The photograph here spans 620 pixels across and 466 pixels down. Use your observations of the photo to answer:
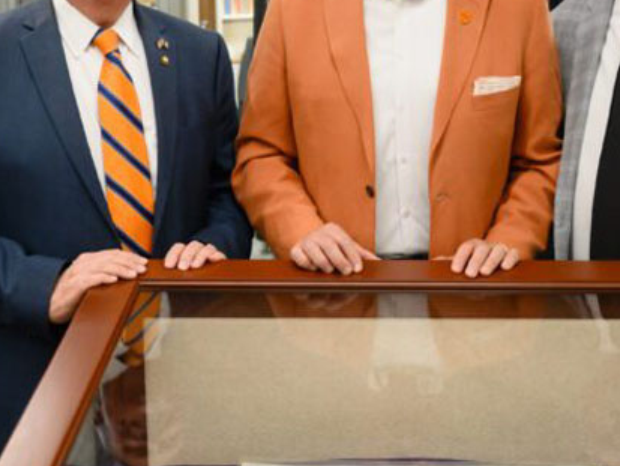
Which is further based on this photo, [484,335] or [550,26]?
[550,26]

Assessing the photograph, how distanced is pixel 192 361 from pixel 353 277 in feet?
0.72

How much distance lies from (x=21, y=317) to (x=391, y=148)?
62cm

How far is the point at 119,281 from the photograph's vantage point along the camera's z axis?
143 cm

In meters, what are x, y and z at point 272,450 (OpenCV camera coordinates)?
(-0.03, 0.21, 1.20)

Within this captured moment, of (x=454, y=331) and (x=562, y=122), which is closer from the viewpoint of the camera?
(x=454, y=331)

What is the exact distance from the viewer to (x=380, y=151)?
1923mm

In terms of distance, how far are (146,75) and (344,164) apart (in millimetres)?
333

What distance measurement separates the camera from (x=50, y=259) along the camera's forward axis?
1.68m

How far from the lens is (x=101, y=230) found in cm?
179

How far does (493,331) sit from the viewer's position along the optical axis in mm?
1289

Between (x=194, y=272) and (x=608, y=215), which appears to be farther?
(x=608, y=215)

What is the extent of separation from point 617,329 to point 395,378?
0.83 ft

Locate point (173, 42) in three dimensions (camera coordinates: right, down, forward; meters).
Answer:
(-0.21, -0.30, 1.87)

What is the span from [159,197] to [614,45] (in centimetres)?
75

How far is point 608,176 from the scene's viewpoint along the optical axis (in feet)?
5.80

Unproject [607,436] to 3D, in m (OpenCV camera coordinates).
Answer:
(0.30, 0.21, 1.19)

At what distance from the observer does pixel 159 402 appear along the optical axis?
4.15 feet

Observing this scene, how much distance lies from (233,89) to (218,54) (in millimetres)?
92

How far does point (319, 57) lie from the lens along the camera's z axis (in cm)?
189

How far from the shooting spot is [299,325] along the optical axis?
1.35 metres
